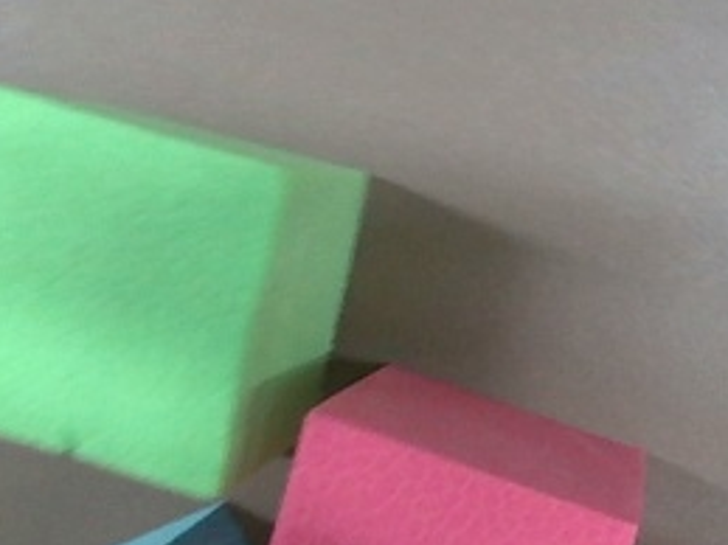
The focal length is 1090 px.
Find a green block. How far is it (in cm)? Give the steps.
Position in the image: (141, 290)
Edges: (91, 462), (170, 128)
Apparent size = sqrt((170 - 91)^2 + (462 - 128)^2) = 343 px
Physical size ≈ 6.0 cm
Depth = focal length * physical size / apparent size = 1090 * 6.0 / 343 = 19.1 cm
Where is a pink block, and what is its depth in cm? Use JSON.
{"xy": [453, 535], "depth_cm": 18.2}
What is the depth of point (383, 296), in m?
0.24
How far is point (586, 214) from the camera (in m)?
0.23
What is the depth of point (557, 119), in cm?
22.7
